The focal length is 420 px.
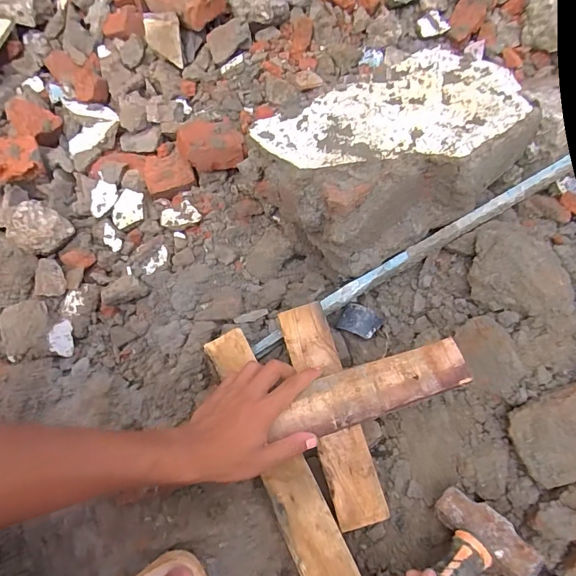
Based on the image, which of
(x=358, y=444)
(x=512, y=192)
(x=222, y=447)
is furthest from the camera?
(x=512, y=192)

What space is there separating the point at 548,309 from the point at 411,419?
21.2 centimetres

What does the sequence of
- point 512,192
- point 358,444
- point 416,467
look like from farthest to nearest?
point 512,192 → point 416,467 → point 358,444

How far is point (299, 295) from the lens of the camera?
603 mm

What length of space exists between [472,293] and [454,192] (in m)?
0.138

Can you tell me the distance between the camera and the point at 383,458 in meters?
0.514

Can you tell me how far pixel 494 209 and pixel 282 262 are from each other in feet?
1.012

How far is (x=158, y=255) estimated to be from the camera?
2.177ft

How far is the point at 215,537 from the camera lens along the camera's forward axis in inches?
18.53

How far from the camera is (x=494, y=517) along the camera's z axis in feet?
1.407

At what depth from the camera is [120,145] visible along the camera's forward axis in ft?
2.464

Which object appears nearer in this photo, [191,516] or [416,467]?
[191,516]

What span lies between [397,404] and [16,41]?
1.031m

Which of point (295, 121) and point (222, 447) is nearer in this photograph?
point (222, 447)

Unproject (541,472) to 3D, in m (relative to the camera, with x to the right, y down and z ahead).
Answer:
(0.276, 0.200, 0.454)

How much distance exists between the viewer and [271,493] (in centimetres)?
45.5

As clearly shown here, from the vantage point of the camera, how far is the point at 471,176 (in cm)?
52.1

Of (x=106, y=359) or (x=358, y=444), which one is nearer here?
(x=358, y=444)

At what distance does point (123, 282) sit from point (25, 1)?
2.219ft

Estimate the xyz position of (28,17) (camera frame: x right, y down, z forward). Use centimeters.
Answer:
(-53.5, -55.8, 86.1)

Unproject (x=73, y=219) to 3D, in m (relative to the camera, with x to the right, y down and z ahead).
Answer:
(-0.362, -0.116, 0.702)

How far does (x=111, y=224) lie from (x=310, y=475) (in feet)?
1.623

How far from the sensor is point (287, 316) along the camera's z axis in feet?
1.706
